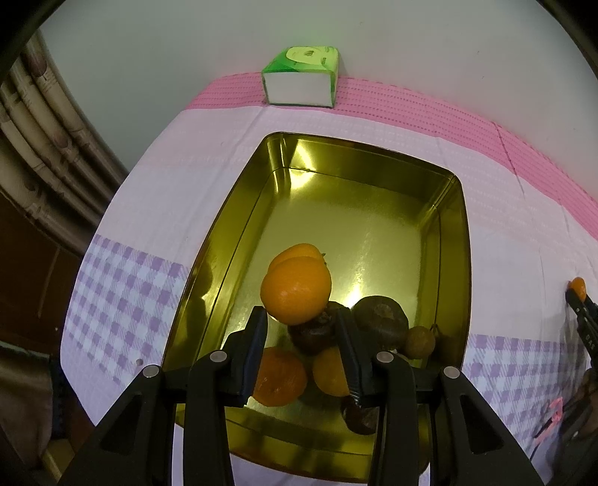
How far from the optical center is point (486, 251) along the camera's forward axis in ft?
0.579

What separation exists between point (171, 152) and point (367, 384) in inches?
12.86

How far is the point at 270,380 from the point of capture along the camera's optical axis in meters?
0.118

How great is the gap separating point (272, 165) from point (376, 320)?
163mm

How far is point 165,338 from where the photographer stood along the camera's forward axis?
0.160m

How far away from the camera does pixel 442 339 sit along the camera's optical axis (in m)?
0.134

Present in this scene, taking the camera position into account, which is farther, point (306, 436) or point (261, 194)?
point (261, 194)

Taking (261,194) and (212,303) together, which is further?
(261,194)

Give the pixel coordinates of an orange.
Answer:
(296, 290)

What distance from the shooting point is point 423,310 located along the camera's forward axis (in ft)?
0.525

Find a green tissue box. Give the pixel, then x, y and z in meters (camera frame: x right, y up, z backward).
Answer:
(301, 77), at (0.002, 0.226, -0.233)

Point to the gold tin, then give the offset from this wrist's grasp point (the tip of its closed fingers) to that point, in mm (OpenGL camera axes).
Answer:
(454, 239), offset (122, 45, -21)

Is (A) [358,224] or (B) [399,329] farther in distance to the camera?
(A) [358,224]

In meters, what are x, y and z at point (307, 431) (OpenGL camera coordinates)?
(0.005, -0.127, -0.127)

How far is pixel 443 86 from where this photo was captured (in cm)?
26.5

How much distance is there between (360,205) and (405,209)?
45 mm

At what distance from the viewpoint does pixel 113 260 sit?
0.193m

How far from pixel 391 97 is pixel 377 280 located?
30.8 centimetres

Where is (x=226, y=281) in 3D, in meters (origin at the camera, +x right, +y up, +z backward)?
(-0.059, -0.023, -0.176)

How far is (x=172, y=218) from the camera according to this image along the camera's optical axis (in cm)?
20.8
